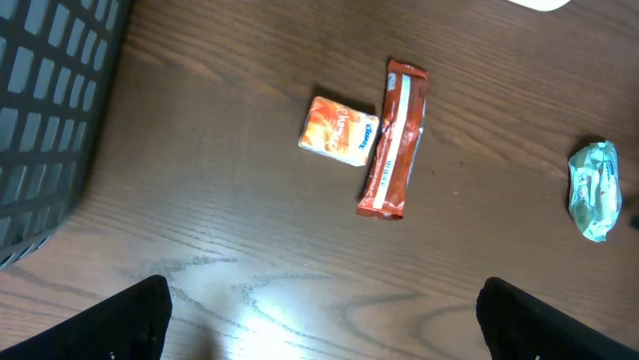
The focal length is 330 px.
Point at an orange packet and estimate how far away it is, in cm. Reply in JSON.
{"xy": [382, 201], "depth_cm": 34.8}
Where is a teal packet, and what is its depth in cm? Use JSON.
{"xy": [595, 193], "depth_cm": 38.3}
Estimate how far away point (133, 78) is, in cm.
33.2
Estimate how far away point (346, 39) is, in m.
0.359
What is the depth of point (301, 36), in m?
0.352
